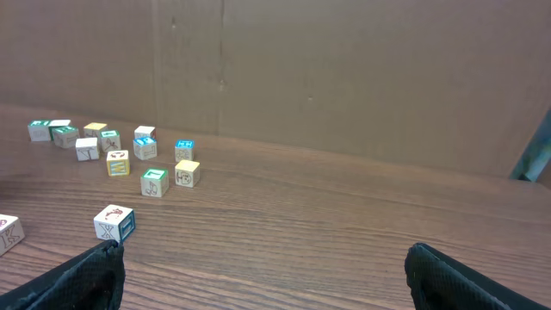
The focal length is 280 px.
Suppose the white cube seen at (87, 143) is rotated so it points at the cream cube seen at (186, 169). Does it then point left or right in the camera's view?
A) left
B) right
B

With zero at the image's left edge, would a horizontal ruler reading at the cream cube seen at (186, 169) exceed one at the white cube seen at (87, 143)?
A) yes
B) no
A

